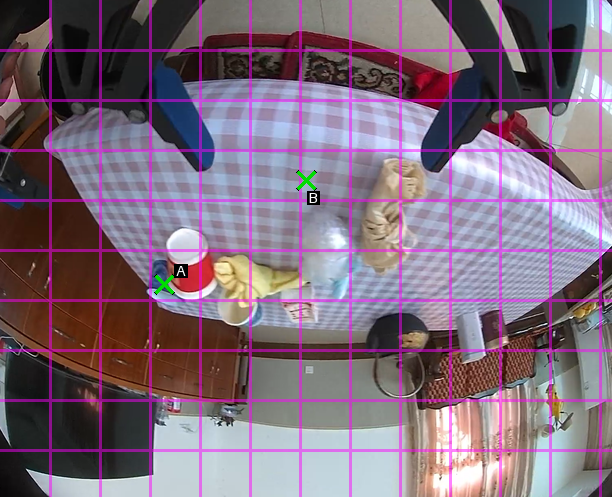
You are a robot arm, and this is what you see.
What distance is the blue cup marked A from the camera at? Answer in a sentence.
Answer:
The depth of the blue cup marked A is 349 mm.
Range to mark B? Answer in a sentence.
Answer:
The image puts mark B at a depth of 228 mm.
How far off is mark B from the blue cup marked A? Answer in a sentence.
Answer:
The direct distance between the blue cup marked A and mark B works out to 286 mm.
